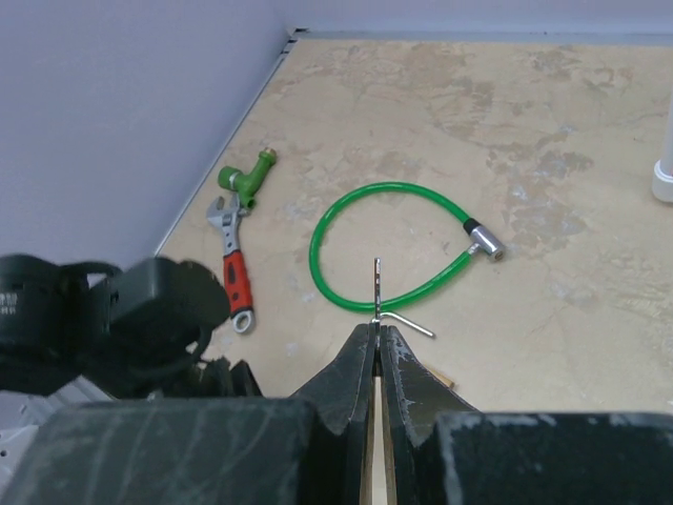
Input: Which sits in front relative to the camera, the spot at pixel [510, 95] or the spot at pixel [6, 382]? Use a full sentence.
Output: Depth-wise, of the spot at pixel [510, 95] and the spot at pixel [6, 382], the nearer is the spot at pixel [6, 382].
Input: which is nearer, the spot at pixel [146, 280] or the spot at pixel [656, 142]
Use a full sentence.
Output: In this photo, of the spot at pixel [146, 280] and the spot at pixel [656, 142], the one closer to the camera is the spot at pixel [146, 280].
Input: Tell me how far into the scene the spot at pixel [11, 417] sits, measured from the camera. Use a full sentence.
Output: The scene depth at the spot at pixel [11, 417] is 0.739 m.
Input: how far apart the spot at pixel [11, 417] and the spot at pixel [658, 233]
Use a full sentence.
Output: The direct distance between the spot at pixel [11, 417] and the spot at pixel [658, 233] works out to 0.917 m.
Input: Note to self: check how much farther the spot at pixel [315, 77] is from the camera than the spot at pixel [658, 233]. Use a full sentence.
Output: The spot at pixel [315, 77] sits deeper in the scene than the spot at pixel [658, 233], by 0.387 m.
